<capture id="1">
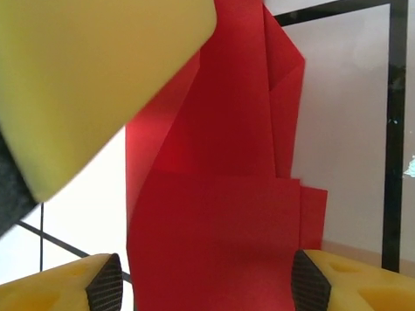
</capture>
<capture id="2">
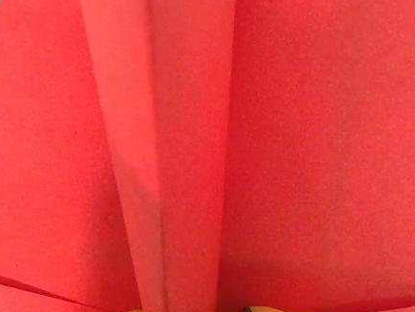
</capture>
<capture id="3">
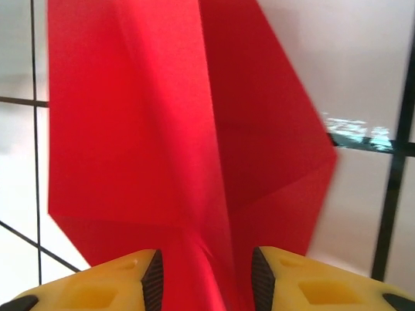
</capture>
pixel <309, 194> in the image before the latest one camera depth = 8.6 cm.
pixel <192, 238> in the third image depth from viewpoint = 13.2 cm.
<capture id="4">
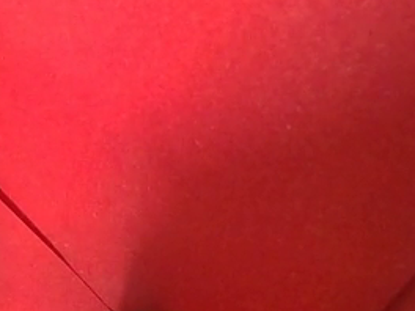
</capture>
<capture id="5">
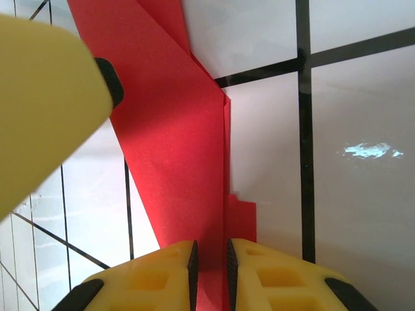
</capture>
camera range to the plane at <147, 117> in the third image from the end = 13.4 cm.
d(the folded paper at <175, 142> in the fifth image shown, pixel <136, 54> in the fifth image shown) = 4.5 cm.
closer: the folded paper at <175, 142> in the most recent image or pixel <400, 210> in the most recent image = Pixel <400, 210> in the most recent image.
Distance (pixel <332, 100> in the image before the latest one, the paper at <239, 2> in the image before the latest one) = 1.5 cm.
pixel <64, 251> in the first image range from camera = 19.9 cm.
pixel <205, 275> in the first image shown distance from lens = 11.8 cm.
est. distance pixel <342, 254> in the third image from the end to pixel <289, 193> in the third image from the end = 2.5 cm.
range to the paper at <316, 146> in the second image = 8.6 cm.
